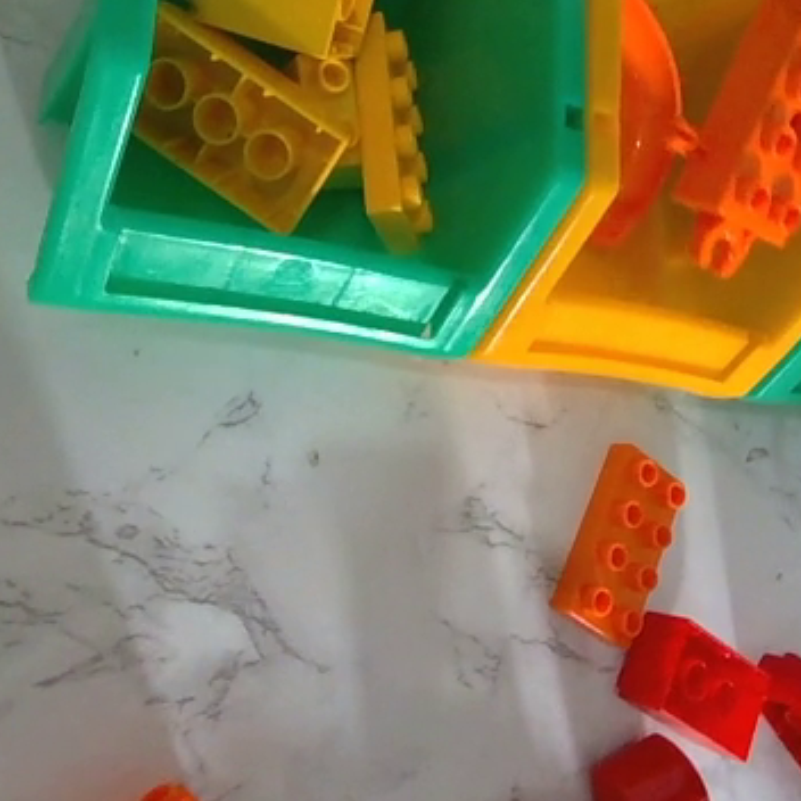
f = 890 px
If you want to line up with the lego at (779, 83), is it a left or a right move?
right
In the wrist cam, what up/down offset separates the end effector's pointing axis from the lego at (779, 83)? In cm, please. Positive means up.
0.7
